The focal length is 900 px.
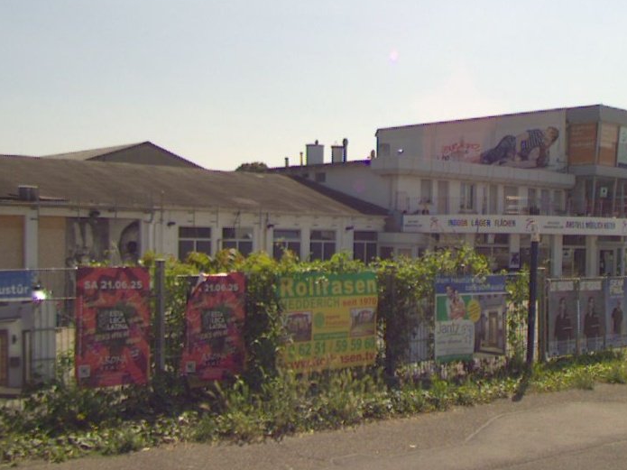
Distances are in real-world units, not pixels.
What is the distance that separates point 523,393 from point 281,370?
2.83 meters

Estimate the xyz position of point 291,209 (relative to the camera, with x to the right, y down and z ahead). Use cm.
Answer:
(-96, -113, 4158)

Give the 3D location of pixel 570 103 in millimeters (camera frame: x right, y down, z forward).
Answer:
(16304, -7990, 56605)

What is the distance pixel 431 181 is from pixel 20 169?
21.4 m

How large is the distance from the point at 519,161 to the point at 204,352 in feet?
166

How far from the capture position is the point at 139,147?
71191 millimetres

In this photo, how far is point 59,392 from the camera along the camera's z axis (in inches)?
244

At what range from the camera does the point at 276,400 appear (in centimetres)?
688

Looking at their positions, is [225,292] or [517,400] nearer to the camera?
[225,292]

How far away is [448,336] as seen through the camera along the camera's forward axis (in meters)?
8.96

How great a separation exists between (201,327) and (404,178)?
4075 centimetres

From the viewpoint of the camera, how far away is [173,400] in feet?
21.9

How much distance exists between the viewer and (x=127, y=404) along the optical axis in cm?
652

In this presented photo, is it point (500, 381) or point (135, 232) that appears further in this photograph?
point (135, 232)

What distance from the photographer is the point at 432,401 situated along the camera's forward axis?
24.9ft

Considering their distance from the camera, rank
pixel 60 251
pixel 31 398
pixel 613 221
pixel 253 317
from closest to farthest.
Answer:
pixel 31 398 < pixel 253 317 < pixel 60 251 < pixel 613 221

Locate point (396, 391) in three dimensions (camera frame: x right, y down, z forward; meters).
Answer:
(0.72, 1.30, 7.66)

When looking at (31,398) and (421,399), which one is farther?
(421,399)

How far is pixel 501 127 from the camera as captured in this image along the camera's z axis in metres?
60.8

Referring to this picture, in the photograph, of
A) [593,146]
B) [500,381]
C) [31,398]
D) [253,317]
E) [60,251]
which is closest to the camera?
[31,398]

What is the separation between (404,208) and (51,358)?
40.6 meters

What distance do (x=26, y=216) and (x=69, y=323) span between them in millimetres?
20955

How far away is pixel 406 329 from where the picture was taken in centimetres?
858
